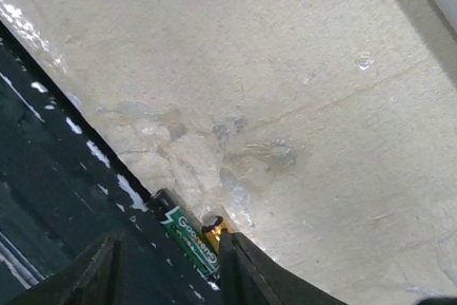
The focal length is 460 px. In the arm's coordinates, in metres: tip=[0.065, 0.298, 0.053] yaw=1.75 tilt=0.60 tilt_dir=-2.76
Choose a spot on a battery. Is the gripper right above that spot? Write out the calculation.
Battery: at (178, 223)
Where the gripper would land: (188, 193)
Error right in the image ≈ -0.003 m
Error up in the image ≈ -0.011 m
Image right, in the arm's axes = (cos(yaw), sin(yaw)) = (cos(1.75), sin(1.75)) = (-0.178, 0.984)
Image up, in the arm's axes = (-sin(yaw), cos(yaw)) = (-0.984, -0.178)
Move = error right × image right + error up × image up = -0.003 × (-0.178, 0.984) + (-0.011) × (-0.984, -0.178) = (0.011, -0.001) m
New position = tip + move = (0.065, 0.298) + (0.011, -0.001) = (0.076, 0.297) m
Distance to move = √(0.011² + (-0.001)²) = 0.011 m
Lined up (within 0.02 m)? 0.011 < 0.02, so yes
